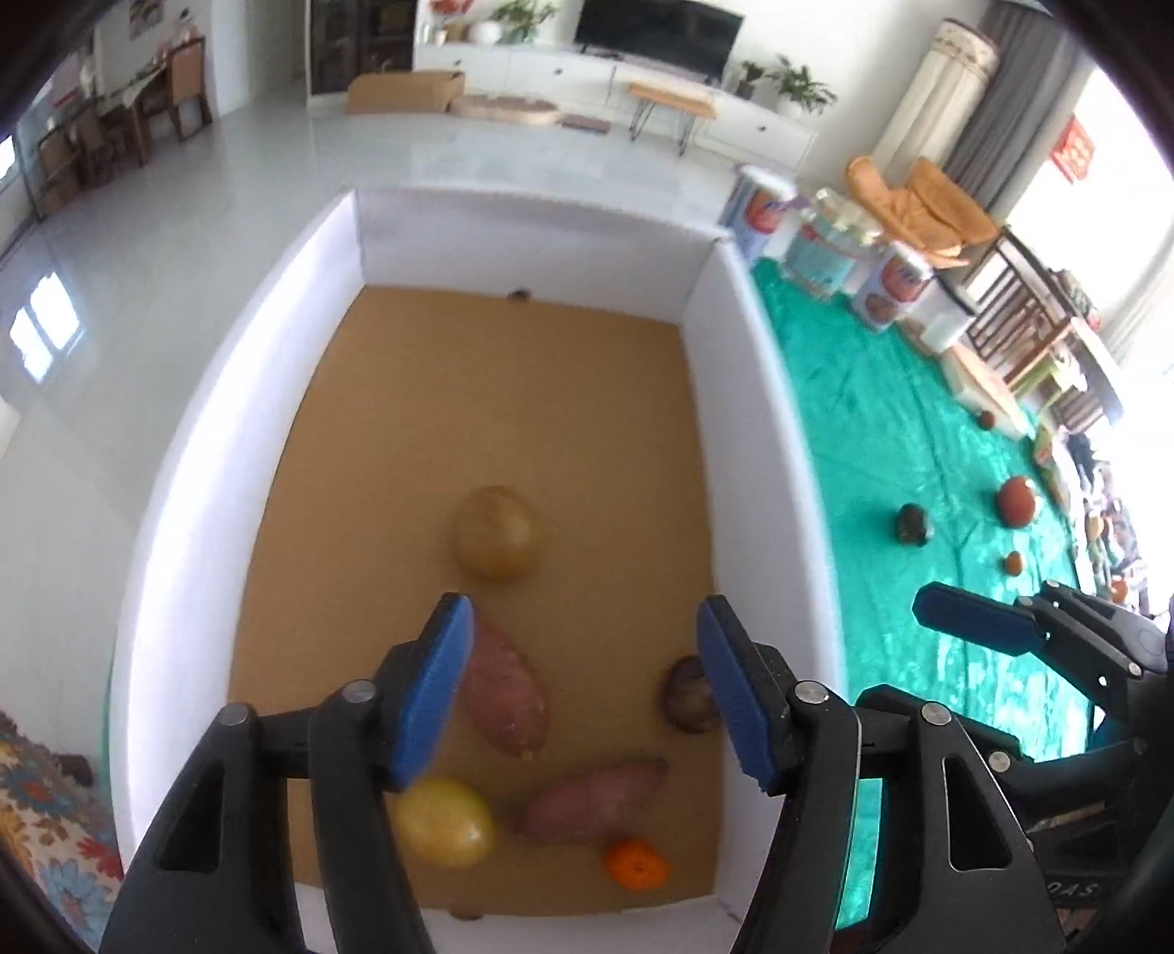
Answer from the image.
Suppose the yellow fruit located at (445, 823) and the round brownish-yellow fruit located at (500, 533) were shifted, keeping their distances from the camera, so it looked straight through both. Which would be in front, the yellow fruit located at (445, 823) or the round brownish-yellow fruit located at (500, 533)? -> the yellow fruit
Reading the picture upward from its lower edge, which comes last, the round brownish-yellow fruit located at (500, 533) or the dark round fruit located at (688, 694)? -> the round brownish-yellow fruit
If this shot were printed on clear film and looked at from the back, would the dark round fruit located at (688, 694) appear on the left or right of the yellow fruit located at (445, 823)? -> left
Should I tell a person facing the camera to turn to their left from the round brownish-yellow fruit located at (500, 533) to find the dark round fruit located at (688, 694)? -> yes
